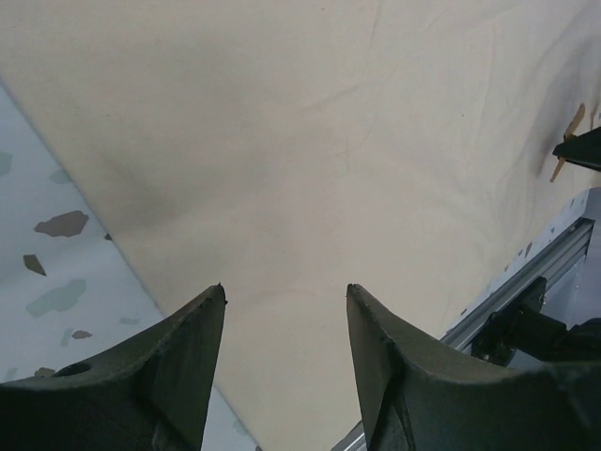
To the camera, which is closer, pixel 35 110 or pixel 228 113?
pixel 35 110

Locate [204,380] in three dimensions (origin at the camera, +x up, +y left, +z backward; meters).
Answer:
(-0.047, 0.032, -0.114)

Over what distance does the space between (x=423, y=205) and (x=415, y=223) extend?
0.017m

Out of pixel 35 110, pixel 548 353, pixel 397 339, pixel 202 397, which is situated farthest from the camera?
pixel 548 353

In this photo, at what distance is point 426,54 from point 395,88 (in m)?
0.042

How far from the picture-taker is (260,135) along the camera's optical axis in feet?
0.695

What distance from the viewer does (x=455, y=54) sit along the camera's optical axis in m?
0.297

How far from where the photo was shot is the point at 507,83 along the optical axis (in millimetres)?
358

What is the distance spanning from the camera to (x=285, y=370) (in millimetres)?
282

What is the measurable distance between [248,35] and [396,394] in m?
0.184

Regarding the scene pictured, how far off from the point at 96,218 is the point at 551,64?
47.2cm

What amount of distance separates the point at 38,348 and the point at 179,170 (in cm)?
11.0

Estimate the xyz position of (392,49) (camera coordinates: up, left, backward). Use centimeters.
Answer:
(12.5, -6.0, -25.4)

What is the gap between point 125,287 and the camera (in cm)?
19.2

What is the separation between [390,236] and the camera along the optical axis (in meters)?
0.313

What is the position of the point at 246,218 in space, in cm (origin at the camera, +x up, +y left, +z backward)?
(0.6, 3.6, -22.2)

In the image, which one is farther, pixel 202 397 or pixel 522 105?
pixel 522 105

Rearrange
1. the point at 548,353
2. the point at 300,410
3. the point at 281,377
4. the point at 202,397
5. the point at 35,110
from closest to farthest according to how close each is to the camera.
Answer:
the point at 202,397 < the point at 35,110 < the point at 281,377 < the point at 300,410 < the point at 548,353

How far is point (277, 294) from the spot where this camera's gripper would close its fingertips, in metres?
0.110

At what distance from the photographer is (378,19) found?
0.239 metres

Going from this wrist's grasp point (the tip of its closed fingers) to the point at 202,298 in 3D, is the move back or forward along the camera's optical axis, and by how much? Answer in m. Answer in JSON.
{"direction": "back", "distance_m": 0.024}

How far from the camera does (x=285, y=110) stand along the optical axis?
21.7 centimetres

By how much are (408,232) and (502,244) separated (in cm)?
20.8

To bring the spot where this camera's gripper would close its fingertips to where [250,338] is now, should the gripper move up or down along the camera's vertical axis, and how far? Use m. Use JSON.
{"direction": "down", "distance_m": 0.052}

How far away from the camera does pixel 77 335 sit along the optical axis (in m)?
0.185

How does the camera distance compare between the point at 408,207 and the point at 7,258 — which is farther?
the point at 408,207

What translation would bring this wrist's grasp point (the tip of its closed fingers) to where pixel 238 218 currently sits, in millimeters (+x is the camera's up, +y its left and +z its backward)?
(30, 32, -71)
